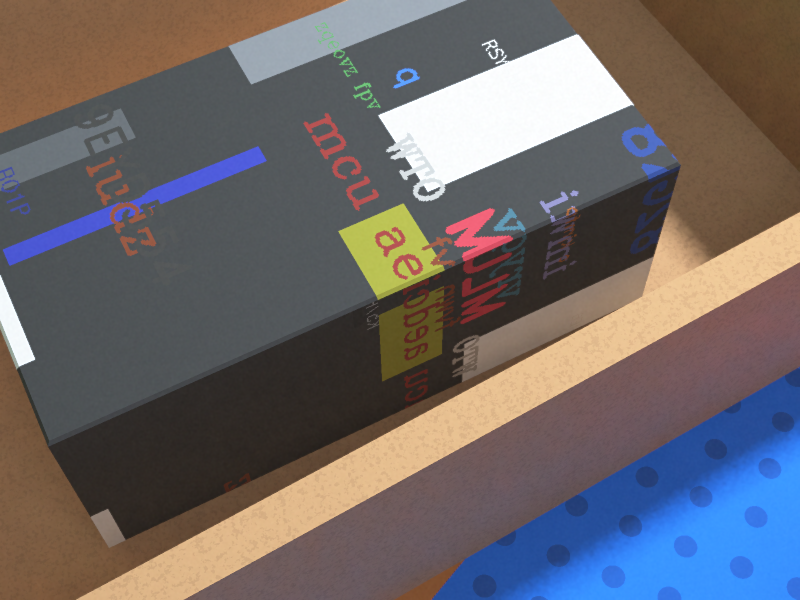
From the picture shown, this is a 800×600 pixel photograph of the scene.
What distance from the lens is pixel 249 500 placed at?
13.29 inches

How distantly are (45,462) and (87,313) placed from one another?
0.232 ft

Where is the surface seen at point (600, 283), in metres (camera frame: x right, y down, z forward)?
(0.055, -0.005, 0.346)

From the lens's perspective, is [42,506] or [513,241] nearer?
[513,241]

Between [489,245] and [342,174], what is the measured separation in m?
0.042

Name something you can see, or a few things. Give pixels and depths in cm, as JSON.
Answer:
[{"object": "box", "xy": [312, 239], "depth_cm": 30.2}]

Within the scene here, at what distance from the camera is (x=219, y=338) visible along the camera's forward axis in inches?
11.34

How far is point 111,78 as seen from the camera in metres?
0.402

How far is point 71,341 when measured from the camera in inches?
11.35

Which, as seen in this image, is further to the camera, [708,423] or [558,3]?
[558,3]

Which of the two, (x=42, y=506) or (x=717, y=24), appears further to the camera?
(x=717, y=24)

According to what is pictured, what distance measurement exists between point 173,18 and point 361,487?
0.641ft

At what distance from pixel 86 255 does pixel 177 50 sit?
128mm

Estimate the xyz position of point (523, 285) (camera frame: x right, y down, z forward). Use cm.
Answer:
(3.2, -0.4, 32.4)

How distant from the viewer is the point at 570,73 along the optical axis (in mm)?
328

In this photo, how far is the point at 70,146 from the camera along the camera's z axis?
12.49 inches

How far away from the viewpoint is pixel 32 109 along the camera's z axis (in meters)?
0.394

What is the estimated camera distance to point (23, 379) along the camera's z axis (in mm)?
284
